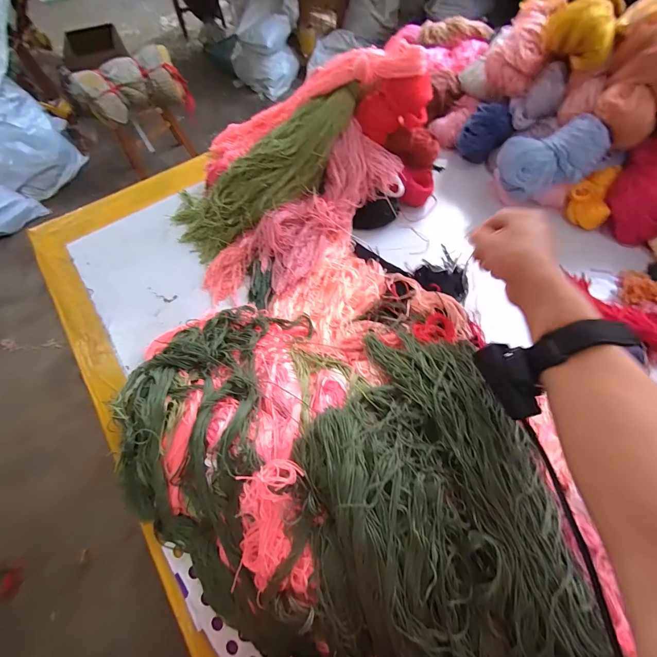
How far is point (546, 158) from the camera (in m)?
0.461
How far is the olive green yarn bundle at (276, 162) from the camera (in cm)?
51.1
